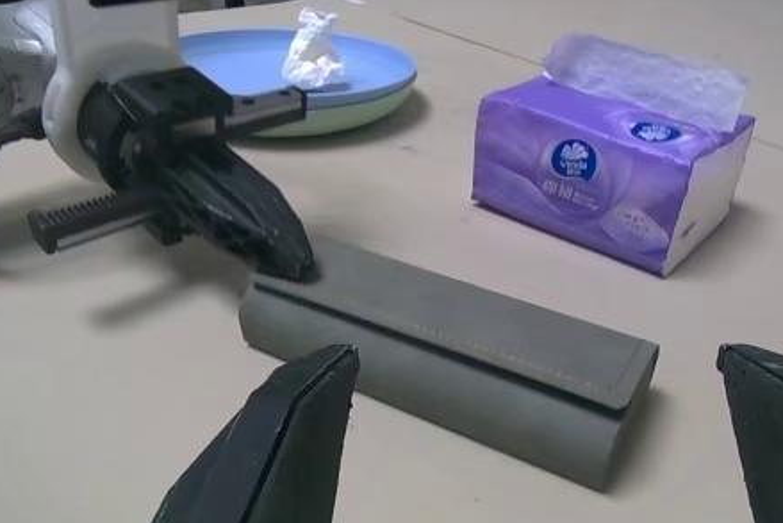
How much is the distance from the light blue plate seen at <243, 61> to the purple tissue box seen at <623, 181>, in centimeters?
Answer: 36.7 cm.
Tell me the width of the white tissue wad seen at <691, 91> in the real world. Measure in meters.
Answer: 0.025 m.
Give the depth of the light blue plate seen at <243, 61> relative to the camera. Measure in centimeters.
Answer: 56.2 cm.
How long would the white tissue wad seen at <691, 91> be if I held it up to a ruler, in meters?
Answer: 0.106 m.
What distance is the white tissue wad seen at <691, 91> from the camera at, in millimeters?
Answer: 349 mm.
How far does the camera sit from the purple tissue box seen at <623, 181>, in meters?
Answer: 0.335 m.
